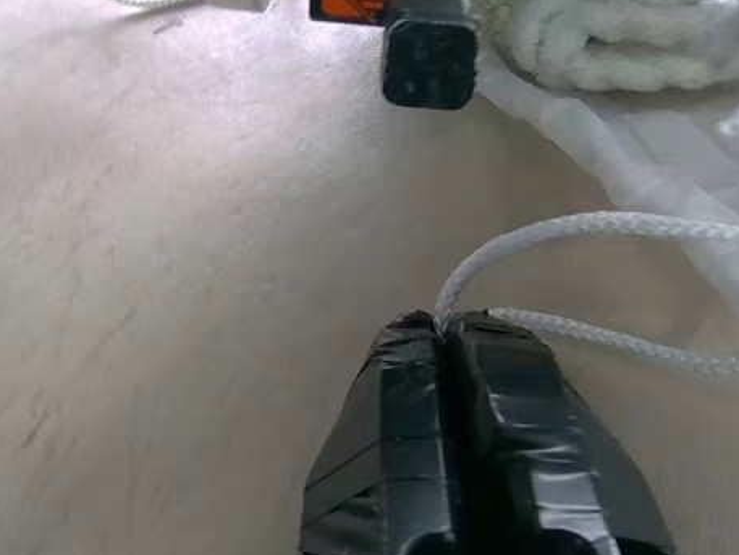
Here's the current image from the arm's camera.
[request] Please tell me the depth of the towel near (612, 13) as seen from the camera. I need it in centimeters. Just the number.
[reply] 11.7
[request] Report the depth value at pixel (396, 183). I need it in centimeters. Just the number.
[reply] 13.3
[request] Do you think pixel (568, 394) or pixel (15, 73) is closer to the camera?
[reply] pixel (568, 394)
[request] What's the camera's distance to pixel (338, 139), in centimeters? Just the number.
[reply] 14.6
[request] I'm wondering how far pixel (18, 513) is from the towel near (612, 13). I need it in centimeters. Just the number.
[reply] 12.9
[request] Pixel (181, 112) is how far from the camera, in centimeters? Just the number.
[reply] 15.9
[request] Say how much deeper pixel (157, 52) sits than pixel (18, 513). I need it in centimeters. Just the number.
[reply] 8.4
